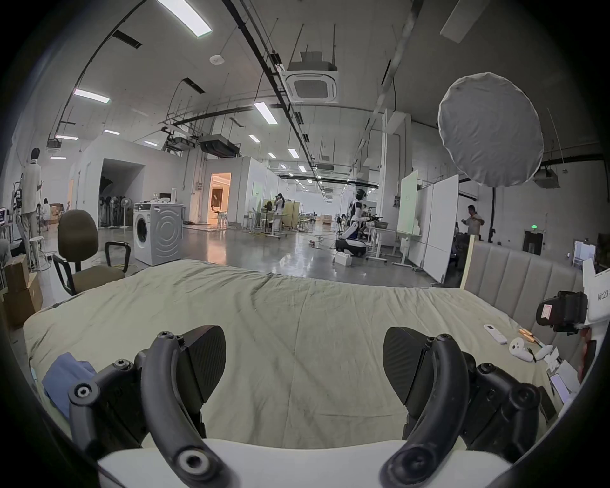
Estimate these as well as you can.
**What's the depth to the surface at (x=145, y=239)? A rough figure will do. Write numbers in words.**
One hundred seventy-nine centimetres

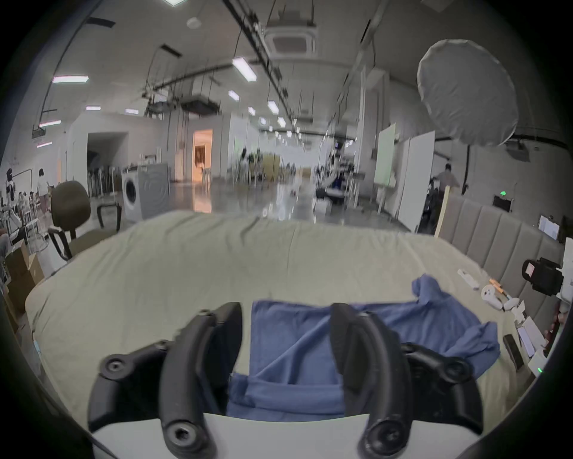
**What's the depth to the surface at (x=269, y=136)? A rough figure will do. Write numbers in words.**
Six hundred eighty-seven centimetres

